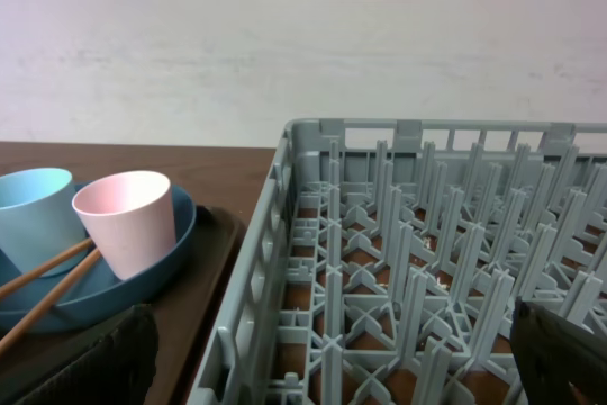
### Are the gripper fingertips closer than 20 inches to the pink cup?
yes

